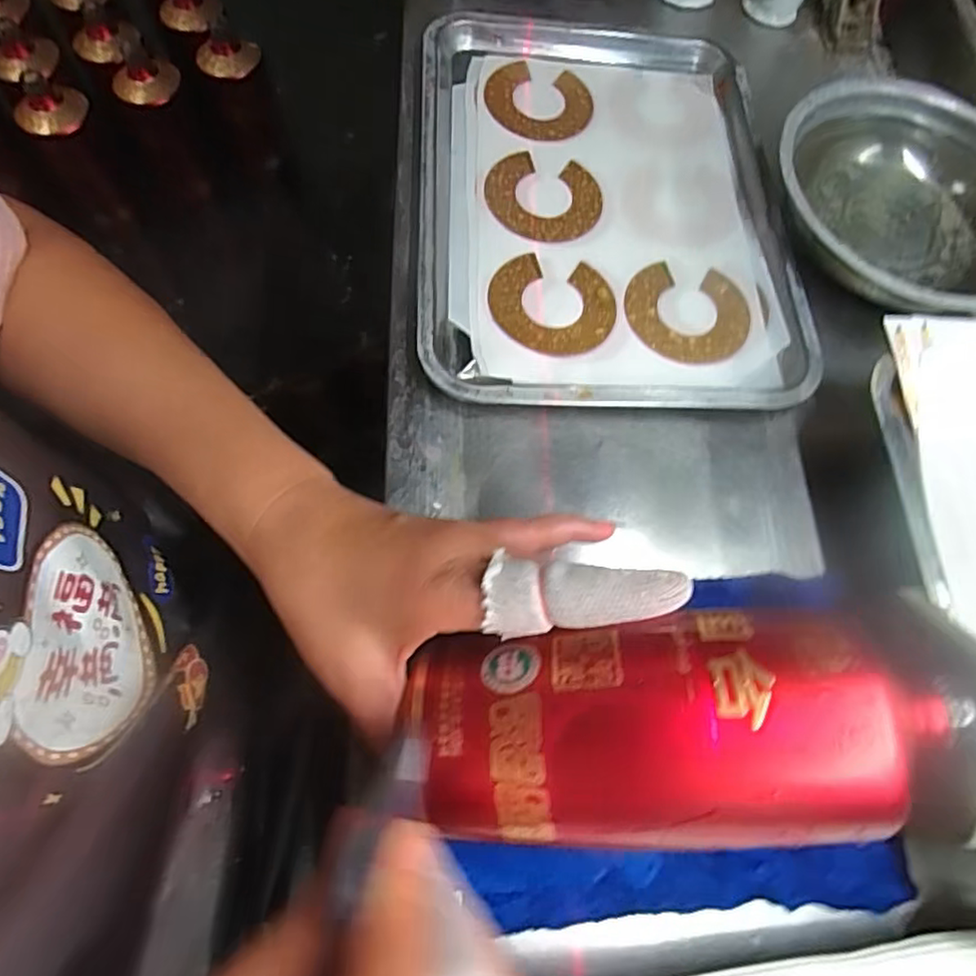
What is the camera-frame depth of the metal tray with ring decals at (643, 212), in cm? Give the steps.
Edges: (416, 329), (817, 329)
True size parallel to the image plane ≈ 28.1 cm
Size in the image = 817 - 416 = 401 px
Focal length ≈ 640 px
Depth = focal length · true size / size in the image = 640 · 28.1 / 401 = 44.8 cm
